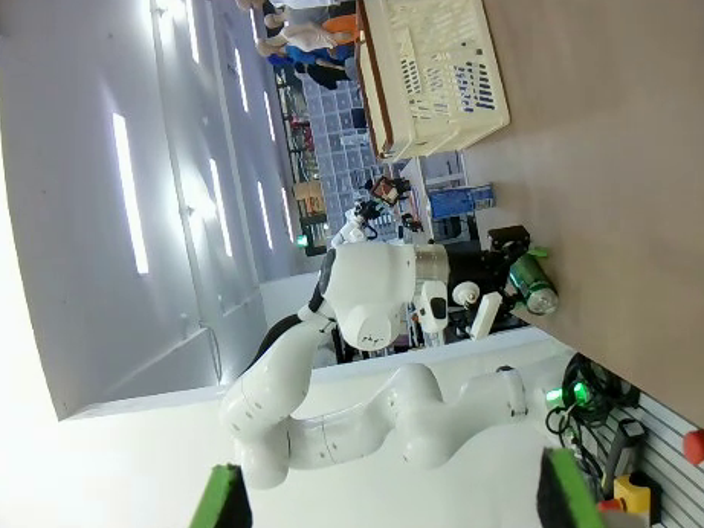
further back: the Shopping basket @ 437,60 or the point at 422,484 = The point at 422,484.
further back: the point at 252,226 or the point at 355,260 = The point at 252,226.
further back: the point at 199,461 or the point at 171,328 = The point at 171,328.
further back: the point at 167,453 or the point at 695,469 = The point at 167,453.
